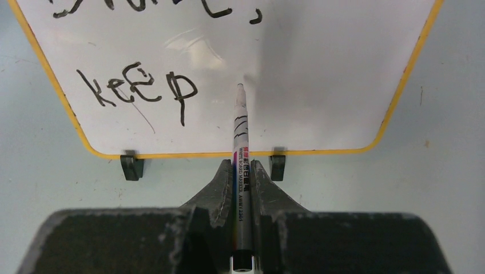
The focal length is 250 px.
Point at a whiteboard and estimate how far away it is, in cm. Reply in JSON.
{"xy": [318, 54], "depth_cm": 18.3}
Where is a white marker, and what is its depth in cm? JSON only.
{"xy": [241, 188], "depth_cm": 9.8}
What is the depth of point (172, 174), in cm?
26.8
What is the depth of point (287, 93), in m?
0.205
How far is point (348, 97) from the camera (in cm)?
20.7
